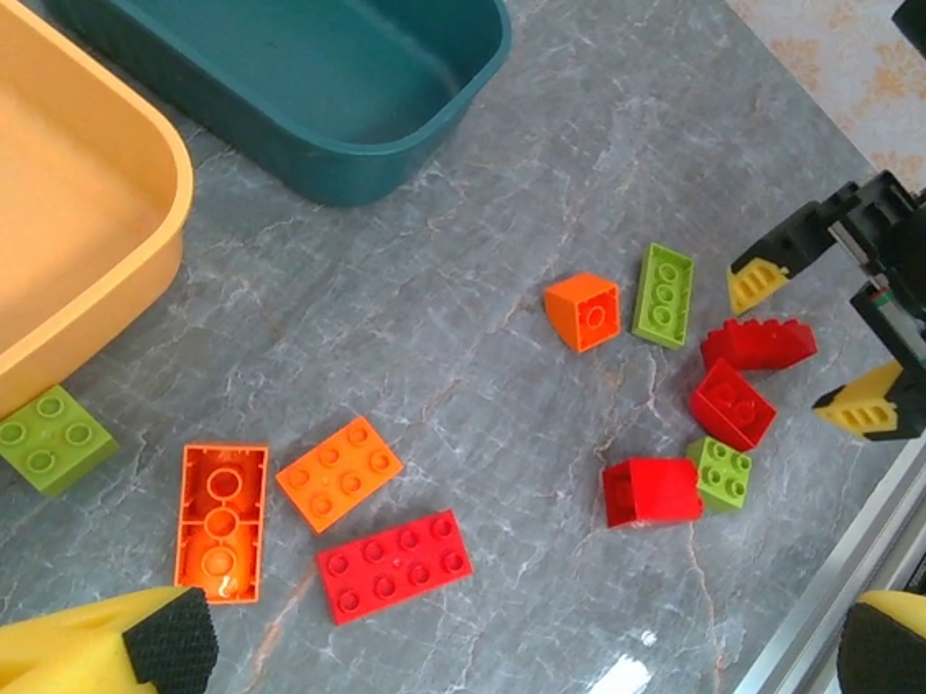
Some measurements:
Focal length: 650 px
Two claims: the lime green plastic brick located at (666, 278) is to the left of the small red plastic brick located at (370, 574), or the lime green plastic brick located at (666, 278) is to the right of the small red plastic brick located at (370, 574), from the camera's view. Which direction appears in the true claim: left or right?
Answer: right
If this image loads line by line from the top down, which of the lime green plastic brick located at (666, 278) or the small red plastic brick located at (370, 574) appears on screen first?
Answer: the lime green plastic brick
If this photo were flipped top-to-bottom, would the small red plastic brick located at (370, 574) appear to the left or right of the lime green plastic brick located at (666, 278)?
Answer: left
